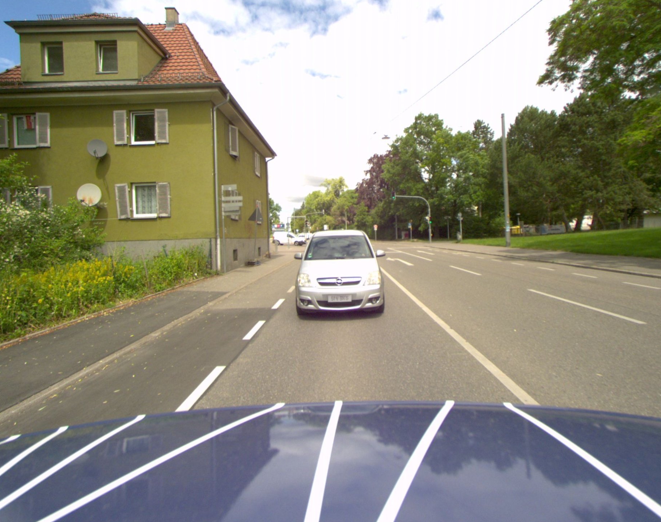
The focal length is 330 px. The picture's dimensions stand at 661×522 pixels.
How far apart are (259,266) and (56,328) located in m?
10.7

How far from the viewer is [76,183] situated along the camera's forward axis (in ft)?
40.3

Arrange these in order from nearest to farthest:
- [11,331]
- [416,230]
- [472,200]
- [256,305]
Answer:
[11,331], [256,305], [472,200], [416,230]

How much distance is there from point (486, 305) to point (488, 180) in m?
39.6

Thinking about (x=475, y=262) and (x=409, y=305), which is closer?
(x=409, y=305)

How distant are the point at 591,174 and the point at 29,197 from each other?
4362 cm

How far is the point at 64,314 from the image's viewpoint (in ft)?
20.6

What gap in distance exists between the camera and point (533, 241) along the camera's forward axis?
26.7 metres

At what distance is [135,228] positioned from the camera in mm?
12349

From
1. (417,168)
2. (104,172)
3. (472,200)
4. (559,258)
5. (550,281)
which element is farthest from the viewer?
(417,168)

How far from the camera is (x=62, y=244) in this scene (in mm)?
8740

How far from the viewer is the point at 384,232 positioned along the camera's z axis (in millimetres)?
62921

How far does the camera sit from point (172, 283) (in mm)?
9843

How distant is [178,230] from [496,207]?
68.3m

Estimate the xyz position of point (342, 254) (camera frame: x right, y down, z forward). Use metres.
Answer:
(0.34, -0.20, 8.80)

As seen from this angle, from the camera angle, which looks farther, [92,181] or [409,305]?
[92,181]

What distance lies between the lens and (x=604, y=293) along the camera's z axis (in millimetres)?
8051

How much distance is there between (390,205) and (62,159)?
150 ft

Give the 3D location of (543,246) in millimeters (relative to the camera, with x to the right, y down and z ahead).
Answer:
(14503, -1041, 21948)

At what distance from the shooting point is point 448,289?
903 centimetres

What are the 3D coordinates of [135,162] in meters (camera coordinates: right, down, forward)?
(-7.19, -3.66, 12.19)

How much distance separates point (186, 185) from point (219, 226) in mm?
1905

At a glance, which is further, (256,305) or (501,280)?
(501,280)
